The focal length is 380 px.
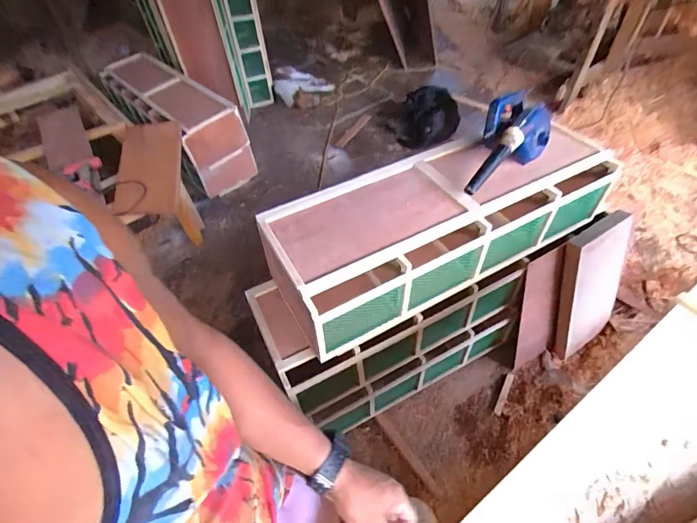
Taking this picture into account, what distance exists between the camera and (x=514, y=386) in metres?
1.557

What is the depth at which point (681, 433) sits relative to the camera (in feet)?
1.953

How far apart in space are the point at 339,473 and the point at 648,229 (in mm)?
2555

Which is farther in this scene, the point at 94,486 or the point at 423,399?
the point at 423,399

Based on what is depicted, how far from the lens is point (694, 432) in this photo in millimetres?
597

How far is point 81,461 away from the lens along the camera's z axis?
0.197m

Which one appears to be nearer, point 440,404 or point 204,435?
point 204,435

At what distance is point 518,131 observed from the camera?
1063mm

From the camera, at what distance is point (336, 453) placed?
479 millimetres

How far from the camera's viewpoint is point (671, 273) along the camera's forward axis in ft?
6.424

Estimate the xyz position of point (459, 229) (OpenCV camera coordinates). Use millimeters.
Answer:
(301, -87, 1024)

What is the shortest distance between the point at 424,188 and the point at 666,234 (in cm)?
194.3

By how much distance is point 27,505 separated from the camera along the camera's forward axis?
174mm

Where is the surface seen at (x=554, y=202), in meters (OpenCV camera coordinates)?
(0.606, -0.173, 1.115)

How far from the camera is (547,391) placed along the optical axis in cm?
150.8

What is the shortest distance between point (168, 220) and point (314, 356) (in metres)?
1.570

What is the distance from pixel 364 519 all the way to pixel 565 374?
1403 mm

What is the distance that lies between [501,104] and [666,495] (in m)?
1.001

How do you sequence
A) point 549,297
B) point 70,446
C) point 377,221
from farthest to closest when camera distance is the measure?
point 549,297, point 377,221, point 70,446

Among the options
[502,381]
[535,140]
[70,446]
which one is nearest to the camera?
[70,446]

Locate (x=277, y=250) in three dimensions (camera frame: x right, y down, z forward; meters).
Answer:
(-0.177, -0.027, 0.950)

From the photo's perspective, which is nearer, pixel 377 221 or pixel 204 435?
pixel 204 435

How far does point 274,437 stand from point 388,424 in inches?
44.61
